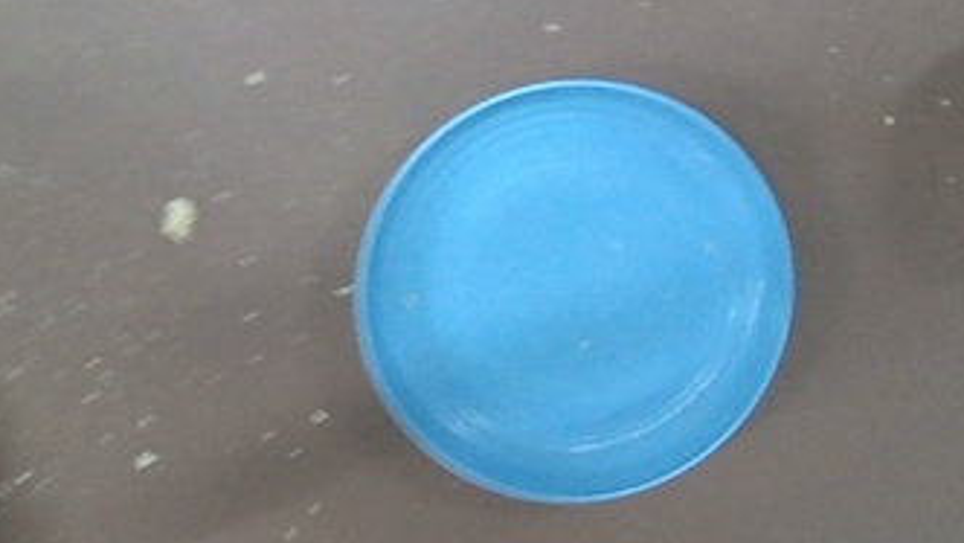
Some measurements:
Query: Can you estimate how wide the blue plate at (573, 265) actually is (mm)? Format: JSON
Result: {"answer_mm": 200}
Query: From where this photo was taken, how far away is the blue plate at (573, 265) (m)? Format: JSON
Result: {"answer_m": 0.528}
